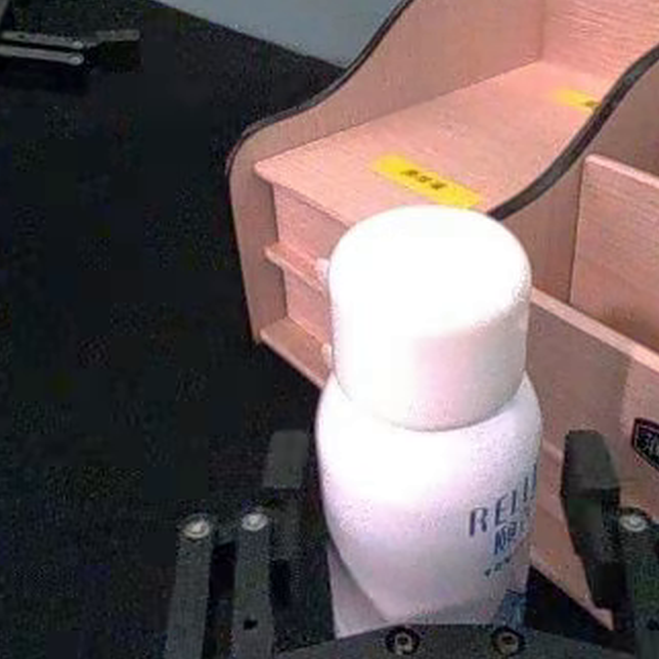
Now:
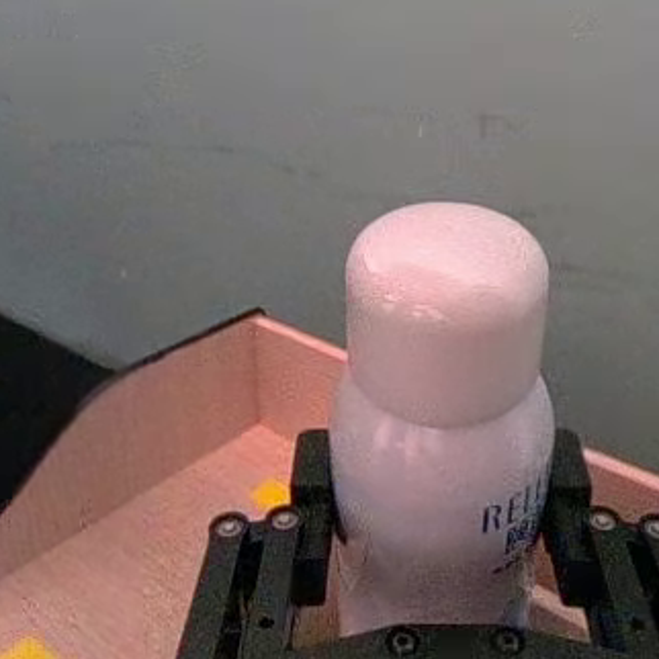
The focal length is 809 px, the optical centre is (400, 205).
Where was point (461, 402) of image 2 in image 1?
moved
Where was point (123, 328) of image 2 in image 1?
[373, 33]
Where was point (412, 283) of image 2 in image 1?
moved
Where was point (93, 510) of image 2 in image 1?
[417, 92]
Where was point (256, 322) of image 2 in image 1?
out of view
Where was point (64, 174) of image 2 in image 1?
out of view
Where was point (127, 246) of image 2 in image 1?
out of view
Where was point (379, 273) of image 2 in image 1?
moved
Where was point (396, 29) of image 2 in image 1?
out of view
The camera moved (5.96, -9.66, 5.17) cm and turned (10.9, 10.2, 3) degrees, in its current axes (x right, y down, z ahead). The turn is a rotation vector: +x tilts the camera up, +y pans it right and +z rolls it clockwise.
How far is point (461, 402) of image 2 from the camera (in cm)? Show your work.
Same point in image 1: it moved, so can't triangulate
Depth by eye ≈ 12.6 cm
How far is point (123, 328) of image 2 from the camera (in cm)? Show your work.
Same point in image 1: (373, 33)
Lens distortion: small
Without the rotation = (373, 33) rotated by (-10.9, -10.2, -3) degrees = (223, 193)
Parallax in y = 193 − 328 = -135 px
Pixels from centre = 193 − 205 = -12 px
Depth = (focal length × move down − pixels from centre × move ahead) / parallax = (809 × (-9.66) − (-12) × 5.17) / (-135) = (-7814.94 − (-62.04)) / (-135) = -7752.9 / (-135) = 57.4 cm
